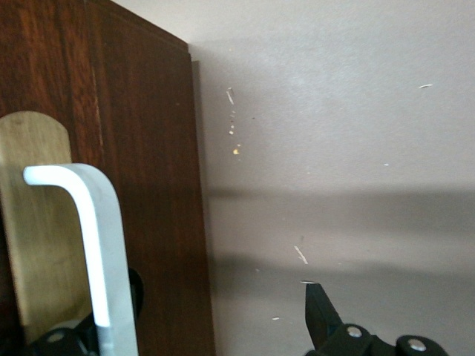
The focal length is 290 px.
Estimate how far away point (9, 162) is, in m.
0.116
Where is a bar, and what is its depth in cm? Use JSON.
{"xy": [99, 245], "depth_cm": 10.7}
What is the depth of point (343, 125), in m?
0.210
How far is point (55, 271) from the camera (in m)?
0.129
